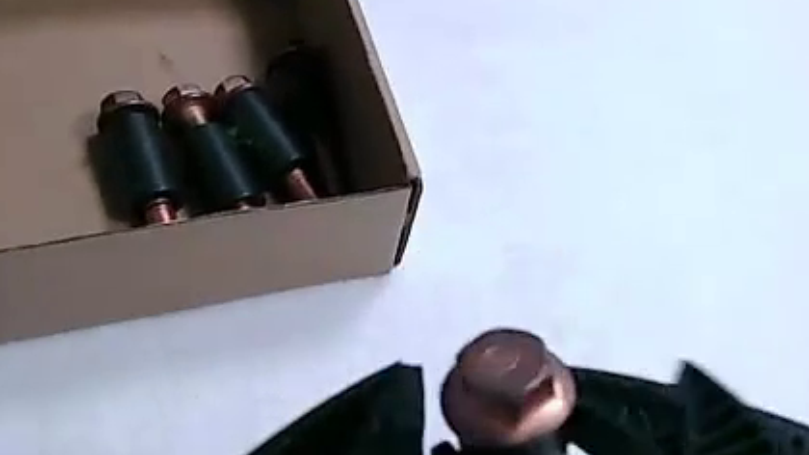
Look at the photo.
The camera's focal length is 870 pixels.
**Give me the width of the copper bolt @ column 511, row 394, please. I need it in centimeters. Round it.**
2 cm

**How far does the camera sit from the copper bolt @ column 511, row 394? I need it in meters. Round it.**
0.13 m

